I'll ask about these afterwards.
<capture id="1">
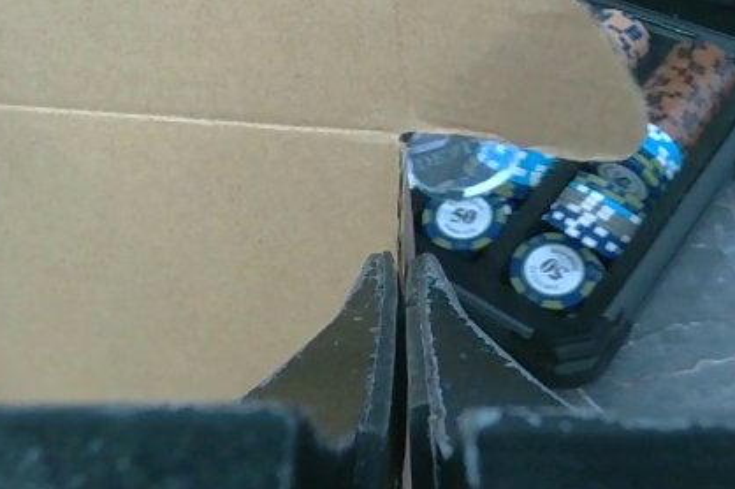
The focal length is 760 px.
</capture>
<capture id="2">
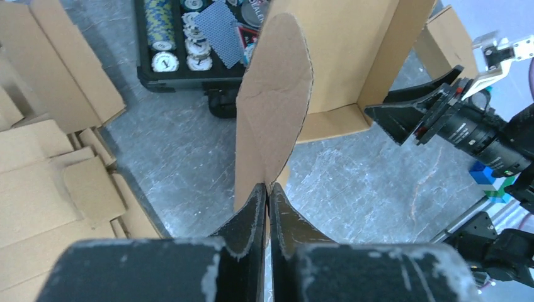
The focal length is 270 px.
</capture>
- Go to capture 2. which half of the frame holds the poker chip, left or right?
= left
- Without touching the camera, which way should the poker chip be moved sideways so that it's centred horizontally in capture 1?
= left
